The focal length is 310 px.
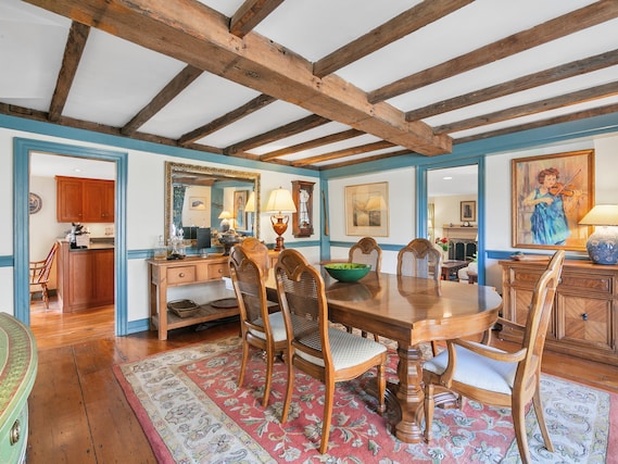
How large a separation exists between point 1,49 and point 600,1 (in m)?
3.26

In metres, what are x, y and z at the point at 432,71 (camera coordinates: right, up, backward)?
(0.83, 1.07, -2.06)

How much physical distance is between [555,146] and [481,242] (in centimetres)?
126

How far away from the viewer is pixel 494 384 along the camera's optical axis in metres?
1.50

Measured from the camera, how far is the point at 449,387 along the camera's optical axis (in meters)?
1.58

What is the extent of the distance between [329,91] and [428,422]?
211 cm

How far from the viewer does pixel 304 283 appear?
1.73 metres

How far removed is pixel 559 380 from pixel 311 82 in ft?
9.33

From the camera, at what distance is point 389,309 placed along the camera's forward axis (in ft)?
5.53

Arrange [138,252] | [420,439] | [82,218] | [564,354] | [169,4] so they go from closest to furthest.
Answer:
[169,4]
[420,439]
[564,354]
[138,252]
[82,218]

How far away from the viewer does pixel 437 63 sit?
2.03 metres

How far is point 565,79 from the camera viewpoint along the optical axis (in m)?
2.20

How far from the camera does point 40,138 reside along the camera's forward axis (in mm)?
3143

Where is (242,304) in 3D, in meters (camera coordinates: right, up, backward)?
(-0.48, -0.54, -2.34)

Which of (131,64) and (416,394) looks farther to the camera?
(131,64)

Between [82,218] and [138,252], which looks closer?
[138,252]

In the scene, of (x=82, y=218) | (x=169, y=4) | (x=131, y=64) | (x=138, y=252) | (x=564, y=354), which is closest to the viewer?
(x=169, y=4)

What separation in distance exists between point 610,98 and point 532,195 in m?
1.07

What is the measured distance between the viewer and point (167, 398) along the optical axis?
2.25 metres

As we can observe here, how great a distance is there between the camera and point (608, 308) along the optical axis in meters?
2.61

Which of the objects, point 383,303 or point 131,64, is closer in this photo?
point 383,303

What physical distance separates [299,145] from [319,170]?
154 cm

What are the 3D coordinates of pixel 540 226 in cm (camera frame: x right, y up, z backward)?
(251, 6, -329)
